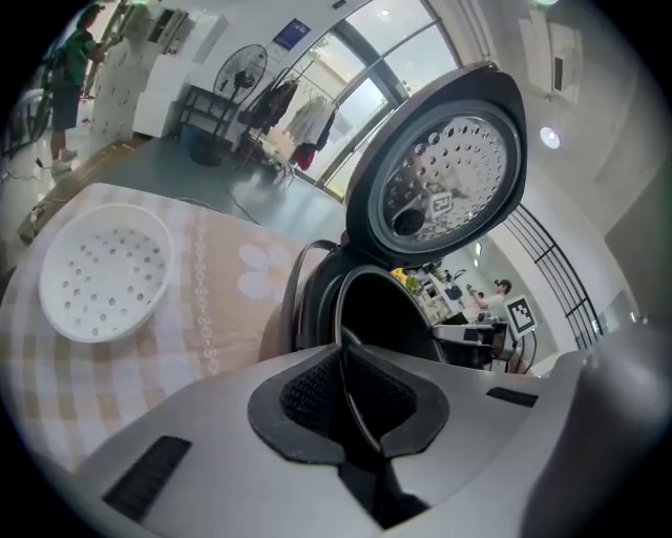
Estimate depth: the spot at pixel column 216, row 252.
10.6 inches

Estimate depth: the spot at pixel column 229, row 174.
59.2 inches

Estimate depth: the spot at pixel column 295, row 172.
110.5 inches

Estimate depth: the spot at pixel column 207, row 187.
46.5 inches

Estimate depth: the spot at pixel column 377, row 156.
4.9 inches

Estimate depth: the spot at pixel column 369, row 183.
5.7 inches

